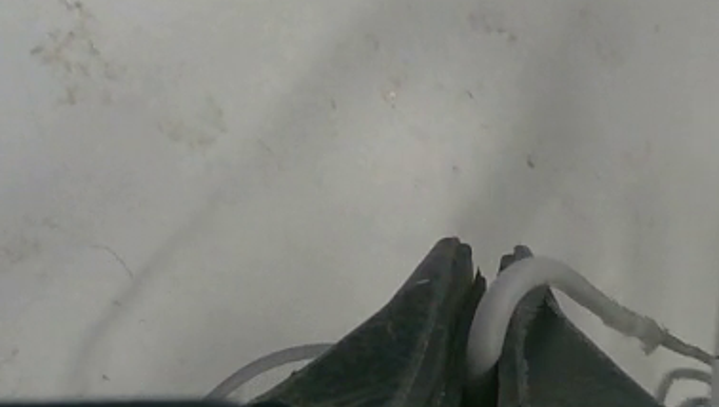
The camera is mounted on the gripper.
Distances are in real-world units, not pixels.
The spot at pixel (x=573, y=396) and the spot at pixel (x=46, y=130) are 25.5 cm apart.
From where the picture was taken, the spot at pixel (x=284, y=153) is about 33.6 cm away.
The spot at pixel (x=588, y=8) lies at roughly 43.4 cm from the camera.
The spot at pixel (x=46, y=130) is at a depth of 29.7 cm.
In this image, the depth of the spot at pixel (x=573, y=396) is roughly 7.7 cm.
